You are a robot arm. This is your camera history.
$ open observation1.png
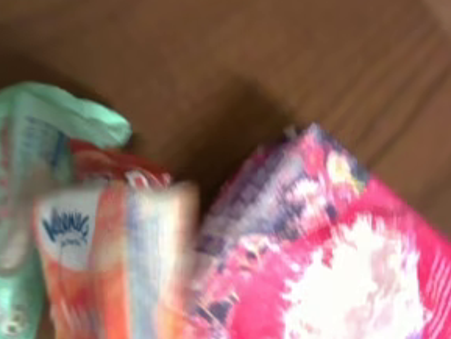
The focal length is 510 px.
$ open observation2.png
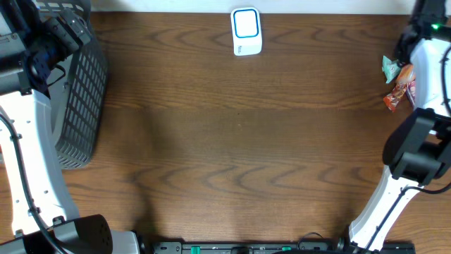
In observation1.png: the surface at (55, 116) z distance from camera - 21 cm
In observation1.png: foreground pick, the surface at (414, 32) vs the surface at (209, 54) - The surface at (209, 54)
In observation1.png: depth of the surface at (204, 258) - 21 cm
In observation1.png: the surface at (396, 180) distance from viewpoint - 33 cm
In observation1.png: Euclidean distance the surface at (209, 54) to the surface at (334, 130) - 9 cm
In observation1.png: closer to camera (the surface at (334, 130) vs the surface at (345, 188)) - The surface at (345, 188)
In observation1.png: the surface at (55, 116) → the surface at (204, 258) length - 9 cm
